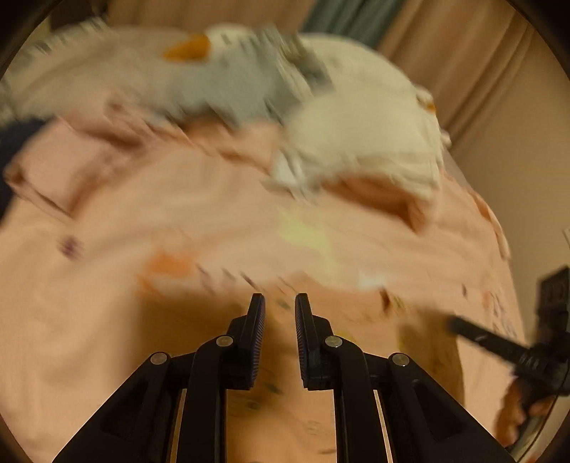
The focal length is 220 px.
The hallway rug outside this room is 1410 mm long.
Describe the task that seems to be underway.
Grippers seem to be handling or tidying fabric on a bed.
Say the depth of the pink bedspread @ (x=107, y=303). I need it in inches. Roughly is fine. Format: JSON
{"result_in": 5}
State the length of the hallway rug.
The hallway rug is 1410 mm long.
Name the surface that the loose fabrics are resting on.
a bed with a peach-coloured cover
Along the camera's viewing axis, how much farther is the point at (x=339, y=67) than the point at (x=302, y=146)? I need it in inches. Roughly is fine. Format: JSON
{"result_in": 5}
the depth at the point at (x=249, y=168)? I need it in inches. Roughly is fine. Format: JSON
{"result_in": 11}
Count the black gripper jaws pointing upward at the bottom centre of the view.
There are two black jaws.
